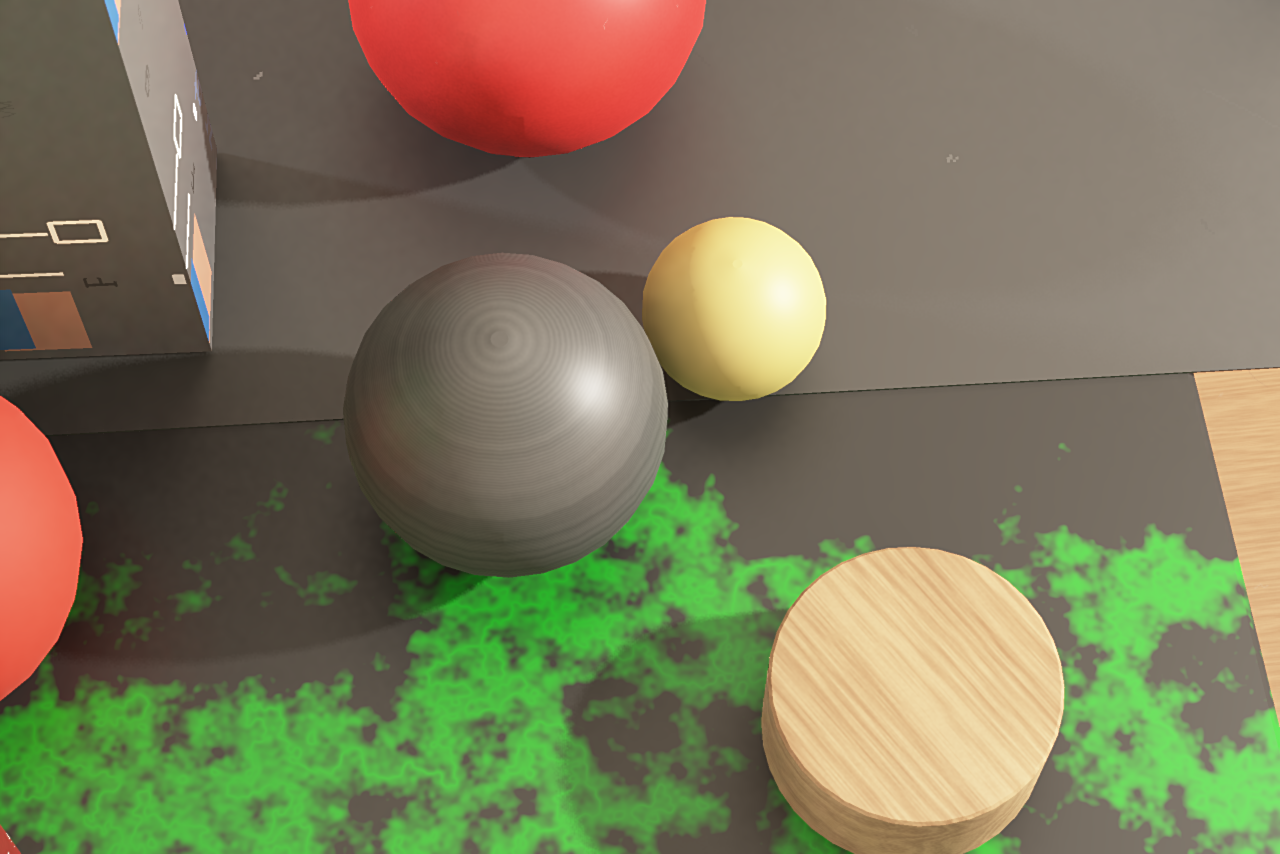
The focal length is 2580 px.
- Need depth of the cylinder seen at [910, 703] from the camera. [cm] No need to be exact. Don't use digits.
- Fifty-one centimetres.
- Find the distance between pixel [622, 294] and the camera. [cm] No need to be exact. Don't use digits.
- Fifty-eight centimetres.
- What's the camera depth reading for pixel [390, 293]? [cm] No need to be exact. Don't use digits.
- Fifty-eight centimetres.
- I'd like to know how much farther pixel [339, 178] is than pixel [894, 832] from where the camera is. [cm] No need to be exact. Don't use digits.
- Nine centimetres.
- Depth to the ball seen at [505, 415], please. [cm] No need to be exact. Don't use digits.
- Fifty centimetres.
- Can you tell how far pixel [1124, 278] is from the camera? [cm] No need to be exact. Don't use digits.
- Fifty-eight centimetres.
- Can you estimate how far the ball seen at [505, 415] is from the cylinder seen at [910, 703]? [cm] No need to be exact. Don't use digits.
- Ten centimetres.
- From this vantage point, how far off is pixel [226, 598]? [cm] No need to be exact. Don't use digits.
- Fifty-five centimetres.
